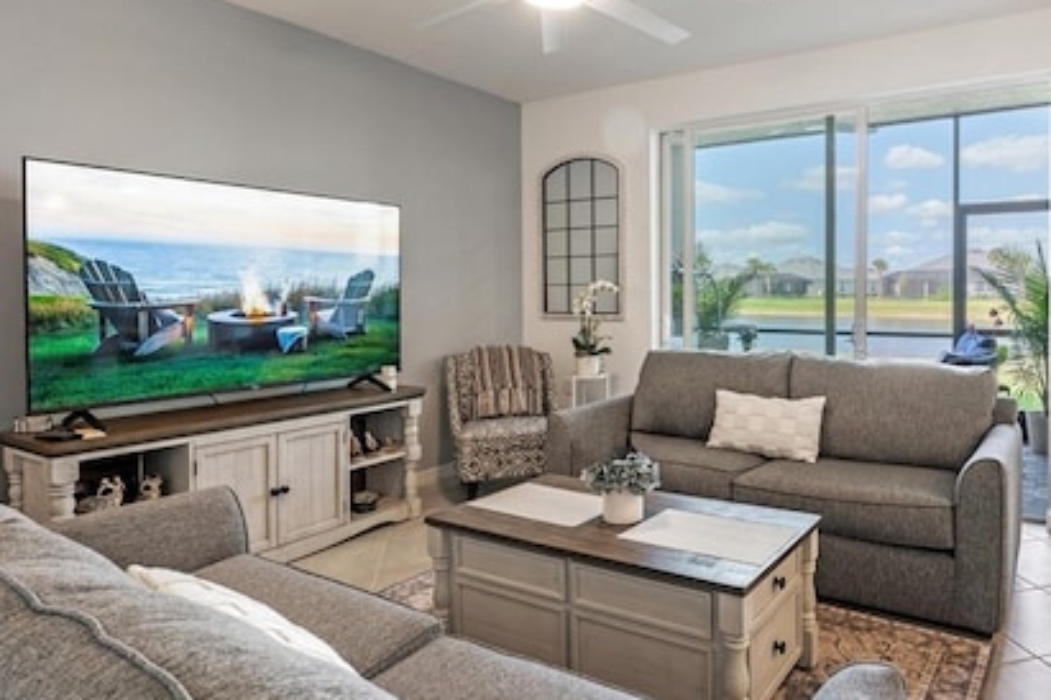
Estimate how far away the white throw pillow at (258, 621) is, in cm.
122.7
